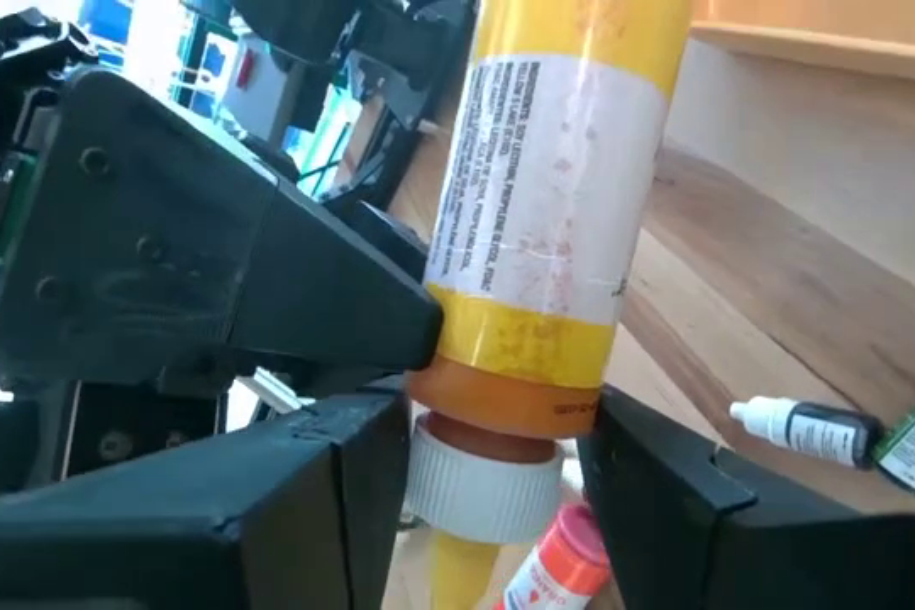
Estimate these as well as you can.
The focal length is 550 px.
Query: Does the bottle @ 827,432 fall short of being as close to the camera as the yellow tube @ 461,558?
Result: yes
Query: Which of the bottle @ 827,432 or the yellow tube could be slid right, as the camera sees it, without getting any closer to the other?
Result: the bottle
Query: With focus locked on the bottle @ 827,432, does the yellow tube sit in front of the focus or behind the focus?
Result: in front of the focus
Query: Going left to right through the image, is the yellow tube the first of the bottle @ 827,432 and the yellow tube you would count?
Result: yes
